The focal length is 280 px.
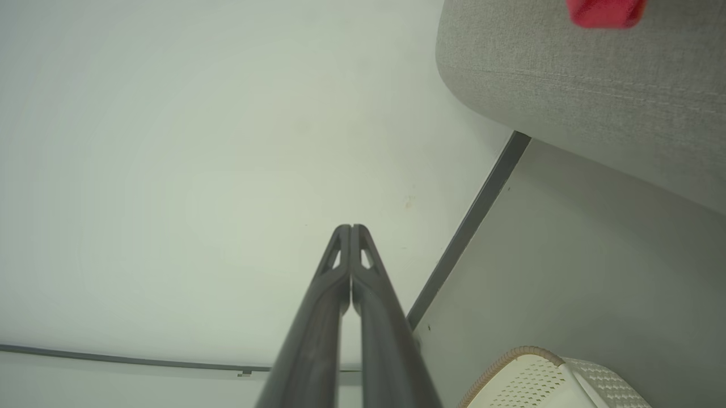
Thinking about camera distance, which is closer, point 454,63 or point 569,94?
point 569,94

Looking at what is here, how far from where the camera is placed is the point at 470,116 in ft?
1.839

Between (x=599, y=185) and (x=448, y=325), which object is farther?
(x=448, y=325)

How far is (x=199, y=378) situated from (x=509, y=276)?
2.953 feet

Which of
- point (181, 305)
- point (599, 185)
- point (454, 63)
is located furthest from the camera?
point (181, 305)

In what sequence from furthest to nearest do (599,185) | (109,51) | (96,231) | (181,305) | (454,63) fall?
(181,305) > (96,231) > (599,185) > (109,51) > (454,63)

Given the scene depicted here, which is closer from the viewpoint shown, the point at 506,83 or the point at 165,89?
the point at 506,83

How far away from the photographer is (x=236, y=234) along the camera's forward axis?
0.622m

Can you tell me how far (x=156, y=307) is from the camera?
699mm

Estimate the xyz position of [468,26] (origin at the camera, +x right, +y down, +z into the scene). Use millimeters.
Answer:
(119, -217, 301)

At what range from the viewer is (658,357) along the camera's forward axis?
34.9cm

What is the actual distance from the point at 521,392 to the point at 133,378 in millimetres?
966

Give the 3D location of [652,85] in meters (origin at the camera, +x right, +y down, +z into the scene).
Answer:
(0.161, -0.076, 0.143)

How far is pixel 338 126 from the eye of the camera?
1.739 ft

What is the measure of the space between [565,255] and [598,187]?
131 mm

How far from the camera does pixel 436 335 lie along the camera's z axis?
80.7cm

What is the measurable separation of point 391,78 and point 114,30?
0.434 metres

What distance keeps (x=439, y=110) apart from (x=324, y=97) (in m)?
0.224

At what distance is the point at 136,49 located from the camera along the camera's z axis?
0.415 metres

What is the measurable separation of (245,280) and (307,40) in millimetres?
544

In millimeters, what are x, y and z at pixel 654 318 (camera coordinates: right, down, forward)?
(408, 132, 363)

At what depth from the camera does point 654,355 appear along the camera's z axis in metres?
0.354

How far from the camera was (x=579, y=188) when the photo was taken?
499 mm
